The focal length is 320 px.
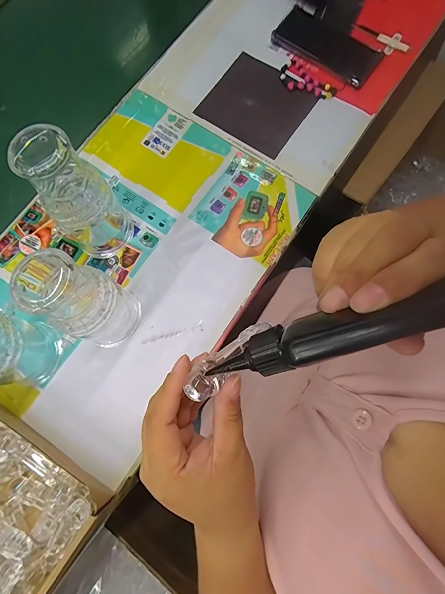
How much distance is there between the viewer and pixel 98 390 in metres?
0.403

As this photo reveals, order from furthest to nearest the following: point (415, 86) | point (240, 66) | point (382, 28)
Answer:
point (415, 86) → point (382, 28) → point (240, 66)

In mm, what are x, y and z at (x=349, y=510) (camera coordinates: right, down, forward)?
(85, 144, 217)

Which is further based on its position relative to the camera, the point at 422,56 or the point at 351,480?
the point at 422,56

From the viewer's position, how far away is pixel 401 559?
18.5 cm

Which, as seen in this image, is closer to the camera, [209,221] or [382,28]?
[209,221]

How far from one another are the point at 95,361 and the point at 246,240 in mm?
253

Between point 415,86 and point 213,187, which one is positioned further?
point 415,86

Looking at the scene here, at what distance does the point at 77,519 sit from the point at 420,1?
94.7cm

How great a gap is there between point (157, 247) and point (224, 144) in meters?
0.186

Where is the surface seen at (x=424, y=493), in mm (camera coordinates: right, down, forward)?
(130, 126, 207)

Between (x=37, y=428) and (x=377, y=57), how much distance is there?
0.721 metres

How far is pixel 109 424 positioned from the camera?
39.5cm

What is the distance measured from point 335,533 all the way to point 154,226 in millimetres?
388

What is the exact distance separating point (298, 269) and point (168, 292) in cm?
24.5

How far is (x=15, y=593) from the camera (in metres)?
0.335

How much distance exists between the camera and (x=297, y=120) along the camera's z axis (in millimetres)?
500

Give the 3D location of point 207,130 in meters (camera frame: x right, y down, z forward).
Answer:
(-0.023, -0.250, 0.484)

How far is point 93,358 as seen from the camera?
0.409 metres

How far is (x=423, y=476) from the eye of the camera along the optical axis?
0.697ft

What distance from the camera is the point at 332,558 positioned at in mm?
211

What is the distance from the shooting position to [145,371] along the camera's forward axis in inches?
16.08

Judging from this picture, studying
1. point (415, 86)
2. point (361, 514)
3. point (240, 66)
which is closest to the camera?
point (361, 514)
